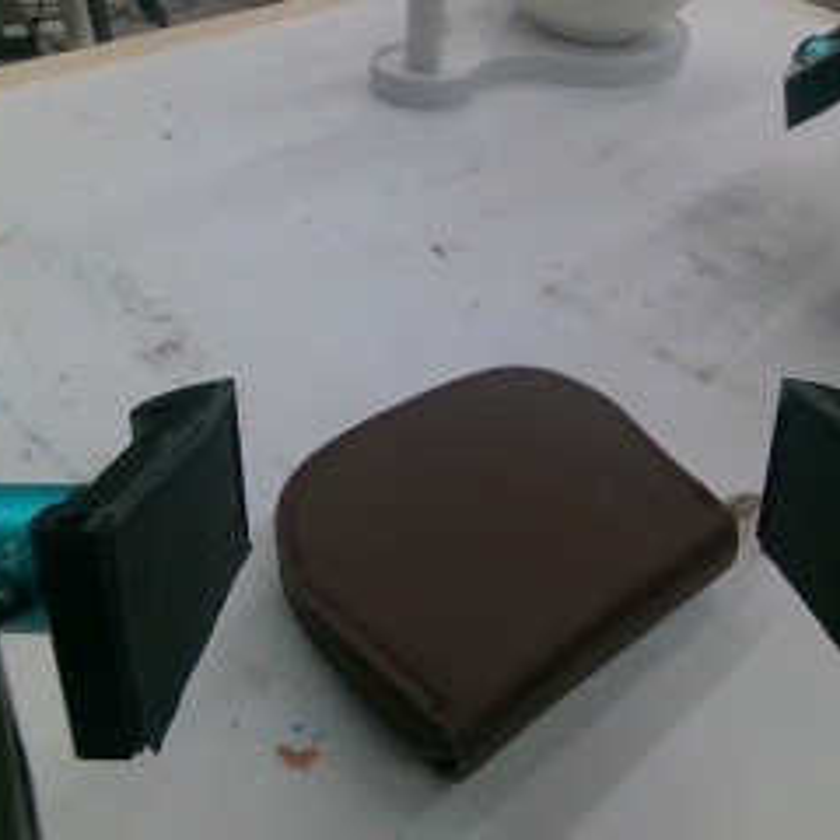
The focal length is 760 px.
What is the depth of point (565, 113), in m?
0.431
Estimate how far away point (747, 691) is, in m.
0.194
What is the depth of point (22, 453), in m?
0.224
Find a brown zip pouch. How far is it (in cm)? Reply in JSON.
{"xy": [502, 533], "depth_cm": 18.6}
